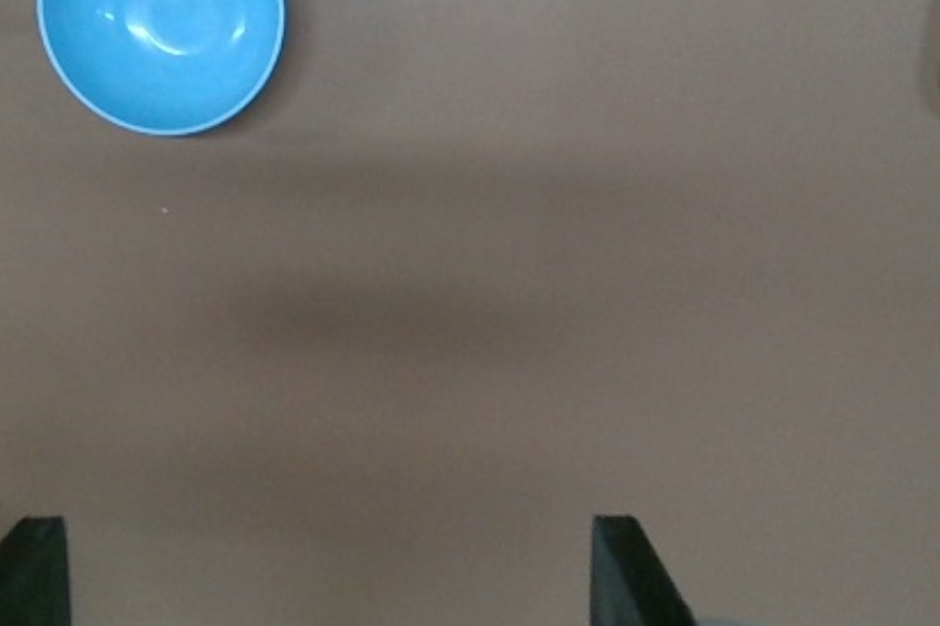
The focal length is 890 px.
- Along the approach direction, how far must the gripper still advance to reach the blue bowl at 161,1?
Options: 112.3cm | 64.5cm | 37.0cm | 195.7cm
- 37.0cm
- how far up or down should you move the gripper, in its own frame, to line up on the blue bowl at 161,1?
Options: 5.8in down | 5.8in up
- 5.8in up
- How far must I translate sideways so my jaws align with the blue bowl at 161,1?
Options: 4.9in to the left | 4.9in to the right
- 4.9in to the left
